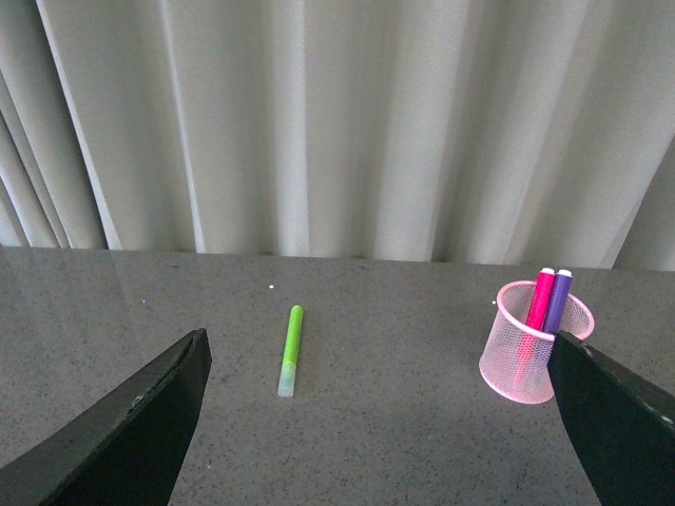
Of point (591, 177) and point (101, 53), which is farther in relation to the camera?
point (591, 177)

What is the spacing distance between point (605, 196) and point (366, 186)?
350 mm

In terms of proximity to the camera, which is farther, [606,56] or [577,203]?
[577,203]

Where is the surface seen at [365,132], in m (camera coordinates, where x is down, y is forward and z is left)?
(-0.174, 0.576, -0.039)

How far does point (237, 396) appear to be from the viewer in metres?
0.42

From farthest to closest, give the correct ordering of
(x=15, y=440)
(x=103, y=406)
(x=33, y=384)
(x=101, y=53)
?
(x=101, y=53) > (x=33, y=384) > (x=15, y=440) > (x=103, y=406)

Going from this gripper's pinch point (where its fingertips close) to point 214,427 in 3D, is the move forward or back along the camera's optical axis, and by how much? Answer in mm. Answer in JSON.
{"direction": "forward", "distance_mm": 292}

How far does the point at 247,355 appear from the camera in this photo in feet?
1.55

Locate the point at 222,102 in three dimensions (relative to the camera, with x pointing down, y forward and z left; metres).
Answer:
(-0.203, 0.542, 0.149)

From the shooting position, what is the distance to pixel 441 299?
0.58 meters

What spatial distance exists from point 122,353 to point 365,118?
1.367 feet

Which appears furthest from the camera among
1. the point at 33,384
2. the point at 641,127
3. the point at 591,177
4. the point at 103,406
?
the point at 591,177

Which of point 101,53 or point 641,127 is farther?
point 641,127

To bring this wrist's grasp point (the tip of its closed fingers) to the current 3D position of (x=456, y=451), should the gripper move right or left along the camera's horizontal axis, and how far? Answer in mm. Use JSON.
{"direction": "right", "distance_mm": 100}

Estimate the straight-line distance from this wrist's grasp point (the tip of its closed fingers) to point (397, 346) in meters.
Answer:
0.41

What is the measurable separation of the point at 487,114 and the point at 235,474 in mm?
529

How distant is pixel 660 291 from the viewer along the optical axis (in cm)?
62.0

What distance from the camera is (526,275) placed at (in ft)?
2.10

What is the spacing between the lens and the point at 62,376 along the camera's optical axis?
43.7 centimetres

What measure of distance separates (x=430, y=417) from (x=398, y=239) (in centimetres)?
30.0

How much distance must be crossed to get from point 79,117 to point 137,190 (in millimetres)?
125

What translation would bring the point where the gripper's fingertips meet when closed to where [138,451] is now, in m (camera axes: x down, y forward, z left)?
(0.011, -0.030, 0.043)

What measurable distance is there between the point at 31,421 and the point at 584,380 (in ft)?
1.55

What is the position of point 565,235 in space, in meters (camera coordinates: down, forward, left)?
(-0.038, 0.669, -0.366)

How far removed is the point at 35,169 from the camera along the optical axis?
576mm

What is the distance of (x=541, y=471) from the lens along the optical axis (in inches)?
14.48

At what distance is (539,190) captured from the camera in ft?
2.01
